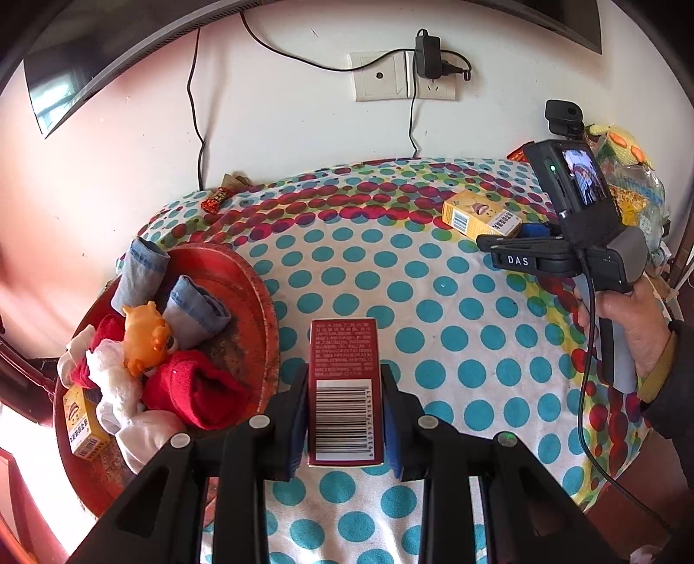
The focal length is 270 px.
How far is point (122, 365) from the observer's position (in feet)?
0.533

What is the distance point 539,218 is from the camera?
0.947 ft

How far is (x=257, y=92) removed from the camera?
29.8 cm

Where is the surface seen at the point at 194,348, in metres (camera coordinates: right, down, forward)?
(-0.144, 0.046, 0.227)

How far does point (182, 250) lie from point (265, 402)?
0.737 ft

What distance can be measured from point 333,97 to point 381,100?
74 millimetres

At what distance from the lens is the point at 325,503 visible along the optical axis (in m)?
0.143

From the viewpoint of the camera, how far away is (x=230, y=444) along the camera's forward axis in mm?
64

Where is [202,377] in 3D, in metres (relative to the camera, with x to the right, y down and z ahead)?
(-0.097, 0.053, 0.160)

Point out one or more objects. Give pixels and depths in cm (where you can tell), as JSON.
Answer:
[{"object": "red tray", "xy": [256, 312]}, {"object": "red box", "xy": [345, 390], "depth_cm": 10.0}]

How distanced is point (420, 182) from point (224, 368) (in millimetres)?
357

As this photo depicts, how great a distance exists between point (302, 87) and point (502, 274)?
1.232 feet

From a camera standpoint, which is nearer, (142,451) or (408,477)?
(408,477)

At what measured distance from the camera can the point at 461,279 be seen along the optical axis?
0.800ft

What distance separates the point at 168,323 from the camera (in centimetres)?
20.4

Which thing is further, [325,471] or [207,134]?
[207,134]

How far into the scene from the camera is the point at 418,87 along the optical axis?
303 mm

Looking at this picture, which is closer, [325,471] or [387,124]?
[325,471]
